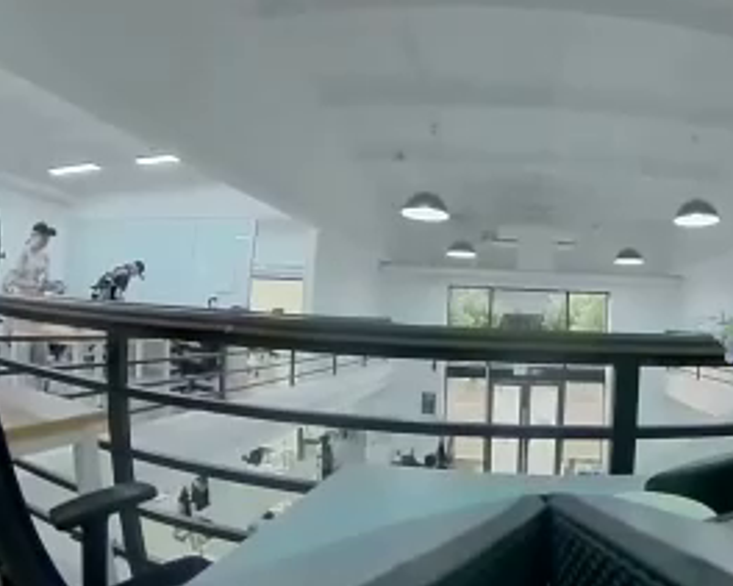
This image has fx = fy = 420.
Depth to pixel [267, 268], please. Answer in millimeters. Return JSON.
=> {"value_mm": 6269}
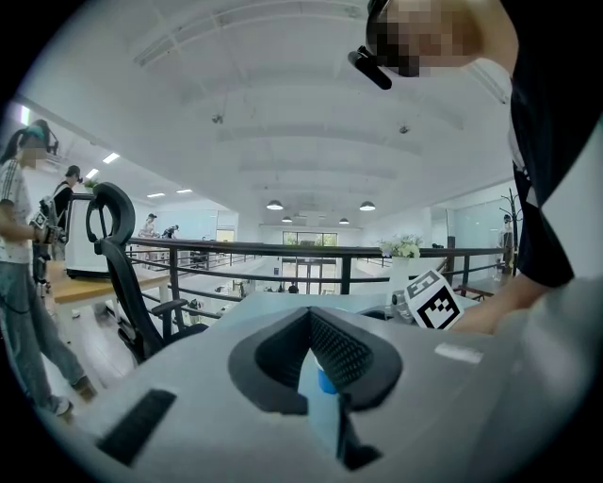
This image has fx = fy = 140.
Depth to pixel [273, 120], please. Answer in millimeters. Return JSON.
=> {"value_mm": 2577}
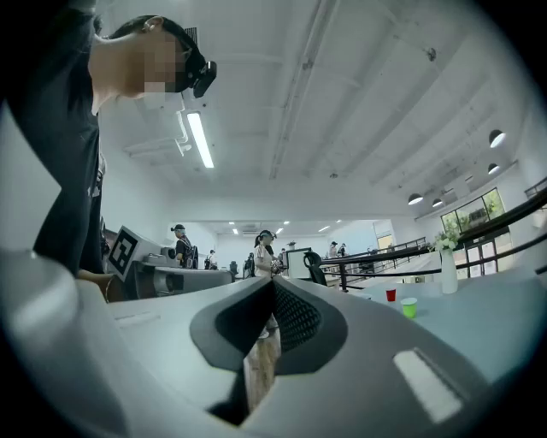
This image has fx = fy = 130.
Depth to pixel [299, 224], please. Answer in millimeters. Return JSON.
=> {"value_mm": 5367}
